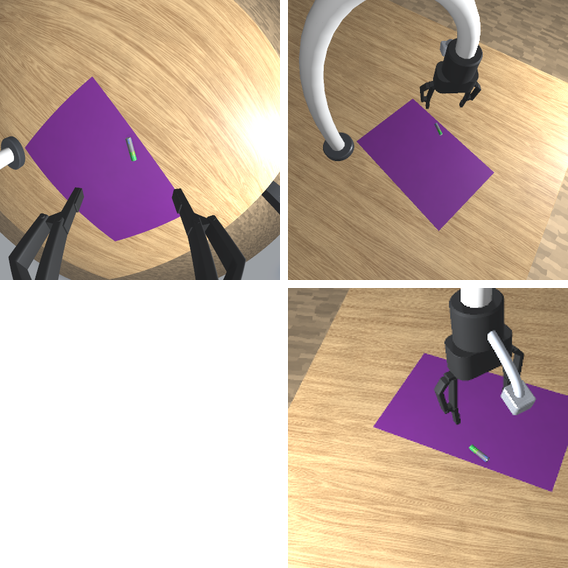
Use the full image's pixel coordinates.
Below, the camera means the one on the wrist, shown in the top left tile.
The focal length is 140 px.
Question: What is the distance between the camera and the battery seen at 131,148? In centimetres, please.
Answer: About 24.9 centimetres.

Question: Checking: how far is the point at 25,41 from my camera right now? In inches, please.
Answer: That's 7.4 inches.

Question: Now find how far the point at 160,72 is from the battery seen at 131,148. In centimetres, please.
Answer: Just about 14.4 centimetres.

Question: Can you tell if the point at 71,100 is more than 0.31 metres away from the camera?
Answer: no

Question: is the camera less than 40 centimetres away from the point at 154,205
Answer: yes

